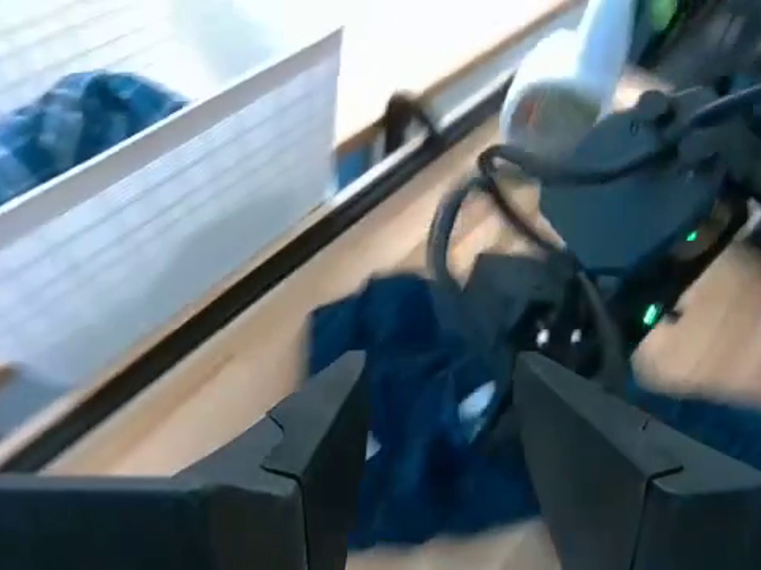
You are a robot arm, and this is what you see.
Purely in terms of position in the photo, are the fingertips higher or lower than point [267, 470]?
The fingertips are higher in the photo.

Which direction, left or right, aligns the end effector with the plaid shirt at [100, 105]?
Confirmed: left.

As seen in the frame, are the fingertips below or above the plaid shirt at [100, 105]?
In the frame, the fingertips are below the plaid shirt at [100, 105].

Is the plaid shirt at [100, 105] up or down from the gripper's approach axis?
You'd move up.

